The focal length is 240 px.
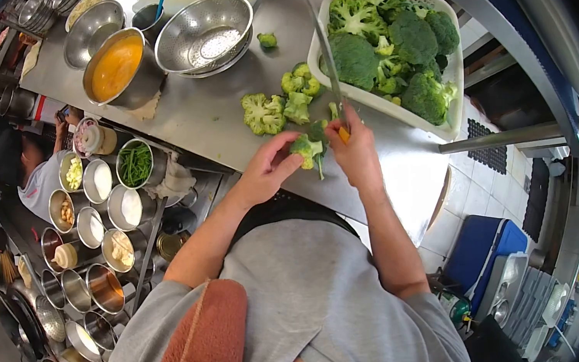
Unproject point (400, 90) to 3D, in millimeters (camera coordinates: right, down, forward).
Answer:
(240, -189, 435)

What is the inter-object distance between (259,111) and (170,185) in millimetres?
292

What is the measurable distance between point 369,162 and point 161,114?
47.6 centimetres

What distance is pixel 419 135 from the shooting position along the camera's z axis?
0.52 m

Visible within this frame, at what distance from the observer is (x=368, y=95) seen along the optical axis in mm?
394

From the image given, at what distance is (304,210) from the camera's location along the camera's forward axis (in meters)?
0.50

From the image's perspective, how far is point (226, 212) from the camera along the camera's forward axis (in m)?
0.35

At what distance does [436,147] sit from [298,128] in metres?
0.36

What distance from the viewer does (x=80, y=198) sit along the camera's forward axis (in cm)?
52.8

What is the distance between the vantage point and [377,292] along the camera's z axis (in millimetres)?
247

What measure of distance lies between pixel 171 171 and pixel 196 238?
250mm

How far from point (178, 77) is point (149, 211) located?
1.177 ft

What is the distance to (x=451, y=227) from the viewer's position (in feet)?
4.42

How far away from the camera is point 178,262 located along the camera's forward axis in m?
0.35

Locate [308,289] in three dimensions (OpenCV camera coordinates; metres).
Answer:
(0.024, 0.119, 0.242)

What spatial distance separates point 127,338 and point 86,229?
0.53 m

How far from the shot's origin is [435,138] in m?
0.53

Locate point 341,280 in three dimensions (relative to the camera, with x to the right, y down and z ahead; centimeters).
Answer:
(6.4, 11.4, 25.4)
